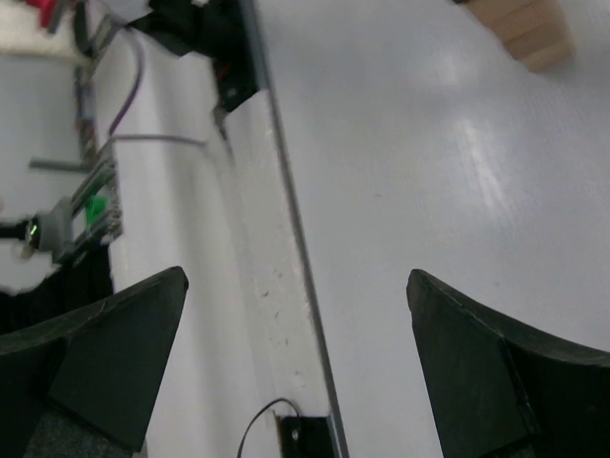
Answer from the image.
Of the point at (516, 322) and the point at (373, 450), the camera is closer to the point at (516, 322).
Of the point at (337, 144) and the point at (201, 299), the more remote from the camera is the point at (201, 299).
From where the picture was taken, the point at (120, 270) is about 85.6 cm away.
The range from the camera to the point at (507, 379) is 7.3 cm.
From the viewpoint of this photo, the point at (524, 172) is 29.3 cm away.
